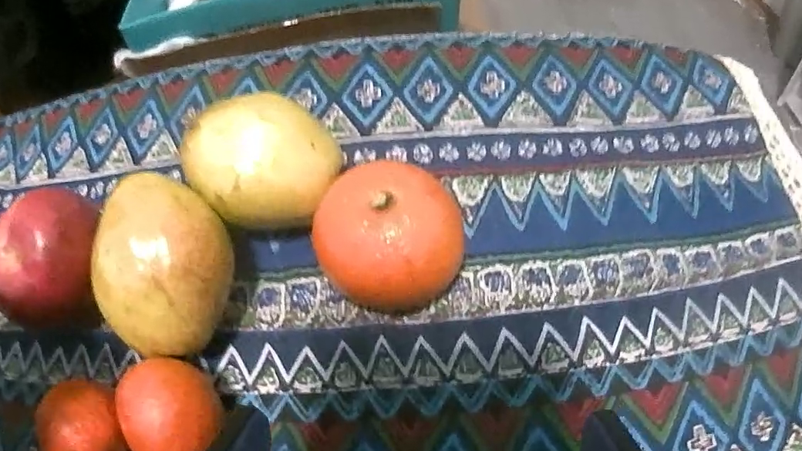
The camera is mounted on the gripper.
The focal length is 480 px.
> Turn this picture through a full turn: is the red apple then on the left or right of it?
Left.
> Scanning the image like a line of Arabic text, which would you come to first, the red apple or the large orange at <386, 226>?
The large orange.
